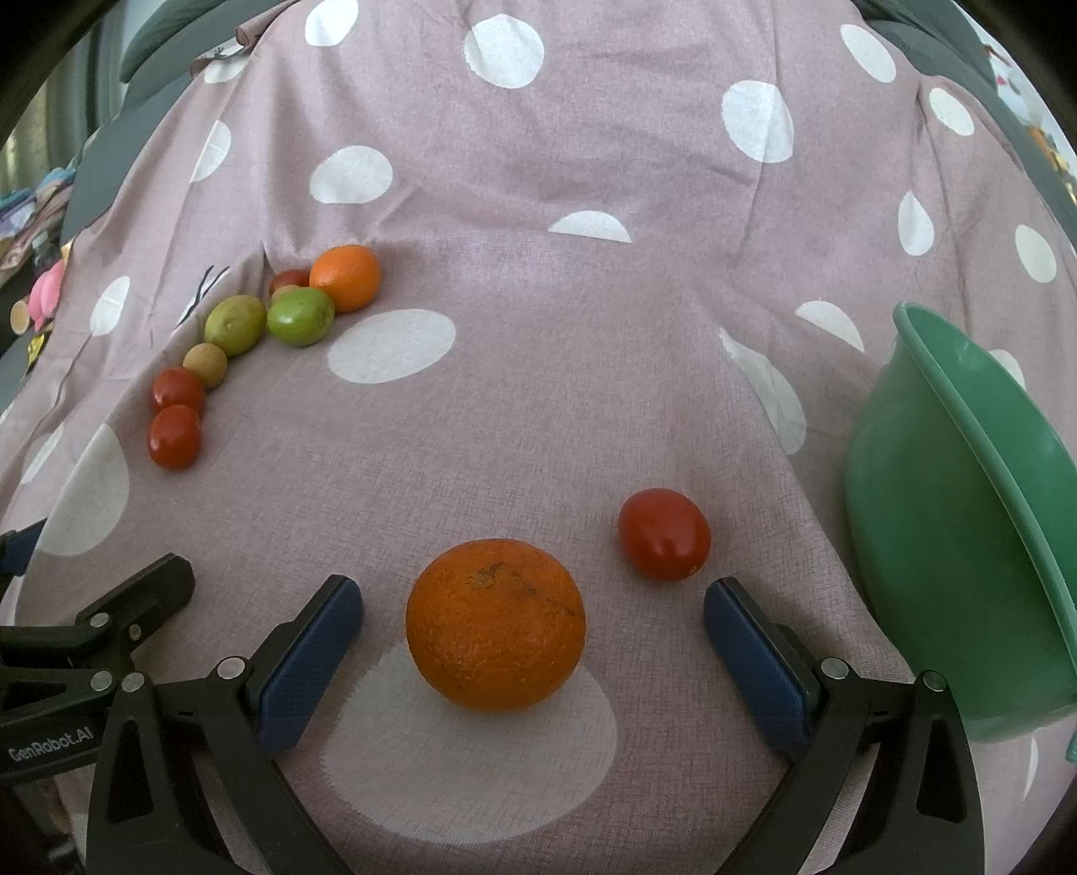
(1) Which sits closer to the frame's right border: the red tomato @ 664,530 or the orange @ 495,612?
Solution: The red tomato.
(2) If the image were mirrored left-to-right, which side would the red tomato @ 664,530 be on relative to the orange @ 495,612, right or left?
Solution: Left.
